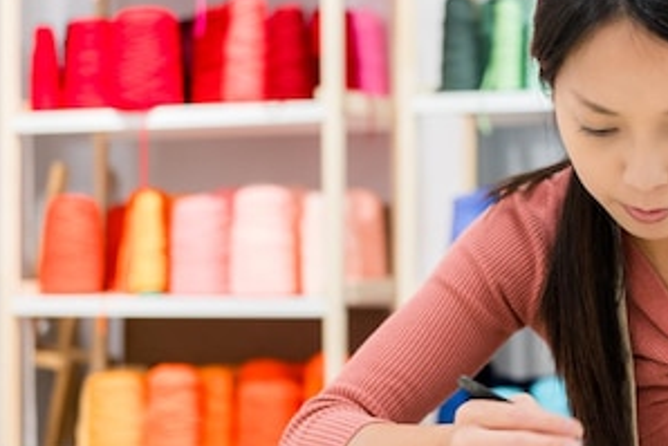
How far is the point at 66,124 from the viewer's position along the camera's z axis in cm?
309

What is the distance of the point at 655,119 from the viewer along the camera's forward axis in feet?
4.06

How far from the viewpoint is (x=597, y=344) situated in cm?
142

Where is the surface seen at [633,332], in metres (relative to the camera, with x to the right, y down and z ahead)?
(0.30, 0.11, 1.45)

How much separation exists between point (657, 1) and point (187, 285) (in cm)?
191

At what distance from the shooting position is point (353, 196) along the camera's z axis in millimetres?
3043

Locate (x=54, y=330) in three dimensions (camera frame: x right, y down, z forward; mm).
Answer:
(-646, 249, 3504)

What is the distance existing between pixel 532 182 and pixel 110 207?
1991 mm

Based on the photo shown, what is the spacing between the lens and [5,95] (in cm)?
315

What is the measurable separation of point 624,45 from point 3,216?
213 cm

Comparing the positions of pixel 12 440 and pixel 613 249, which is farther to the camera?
pixel 12 440

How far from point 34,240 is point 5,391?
1.87 feet

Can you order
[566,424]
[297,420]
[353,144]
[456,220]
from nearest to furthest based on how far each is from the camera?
1. [566,424]
2. [297,420]
3. [456,220]
4. [353,144]

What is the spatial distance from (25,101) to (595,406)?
7.07 feet

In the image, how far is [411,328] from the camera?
4.78 feet

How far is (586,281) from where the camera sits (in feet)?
4.68

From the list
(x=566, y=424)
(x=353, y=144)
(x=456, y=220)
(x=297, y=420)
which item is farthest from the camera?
(x=353, y=144)

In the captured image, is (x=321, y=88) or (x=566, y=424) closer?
(x=566, y=424)

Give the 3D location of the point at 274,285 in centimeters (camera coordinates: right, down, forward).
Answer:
(-12, 12, 294)

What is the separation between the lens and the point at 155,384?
2995 mm

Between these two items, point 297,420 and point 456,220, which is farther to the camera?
point 456,220

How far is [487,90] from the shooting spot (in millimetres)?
2751

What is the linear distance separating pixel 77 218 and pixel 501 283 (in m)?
1.76
